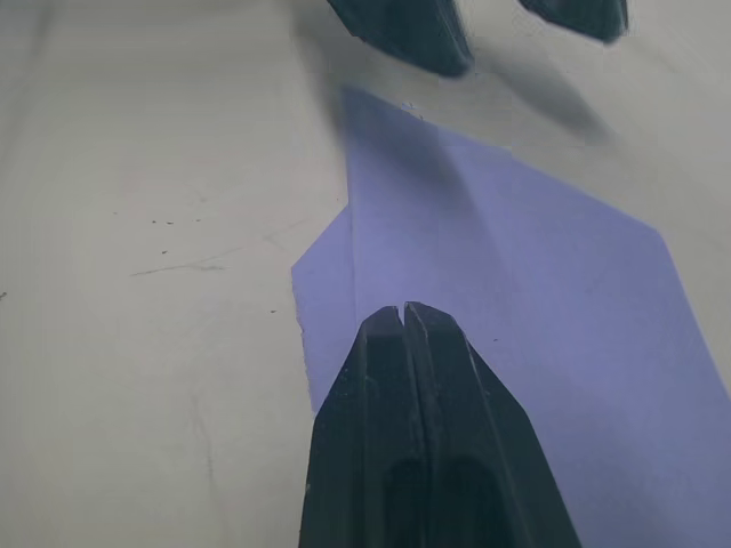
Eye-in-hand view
need distance the spot at pixel (324,115) to the spot at pixel (562,387)
A) 41.6cm
B) 80.2cm
C) 21.5cm
D) 11.1cm
-> D
need distance the spot at pixel (207,317) to the spot at pixel (704,243)
A) 3.9cm
B) 31.0cm
C) 15.5cm
D) 7.8cm
-> C
need distance the spot at pixel (390,220) to the spot at pixel (263,395)
A) 5.8cm
B) 3.1cm
C) 10.9cm
-> A
Estimate how far from the lens the spot at pixel (562,387) is.
A) 15.9cm
B) 34.6cm
C) 10.7cm
D) 23.4cm
-> C
How do the spot at pixel (263,395) and the spot at pixel (704,243) compare, which is closer to the camera?
A) the spot at pixel (263,395)
B) the spot at pixel (704,243)
-> A
